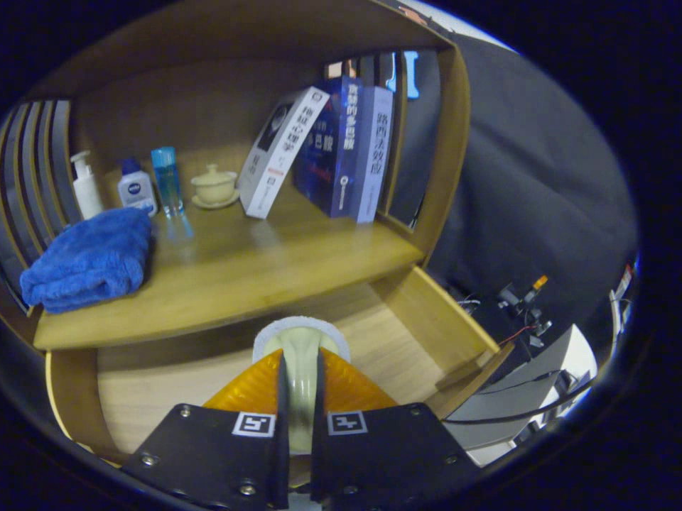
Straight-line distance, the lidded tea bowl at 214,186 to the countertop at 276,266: 7.9 inches.
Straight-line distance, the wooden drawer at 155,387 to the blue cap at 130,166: 15.4 inches.
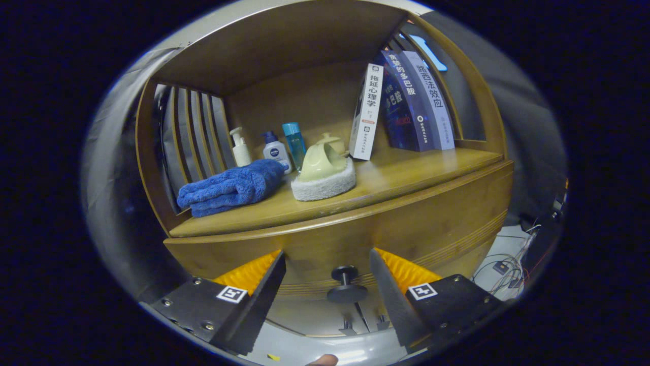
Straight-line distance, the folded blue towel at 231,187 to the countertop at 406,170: 9.0 inches.
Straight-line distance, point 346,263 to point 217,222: 6.5 inches.
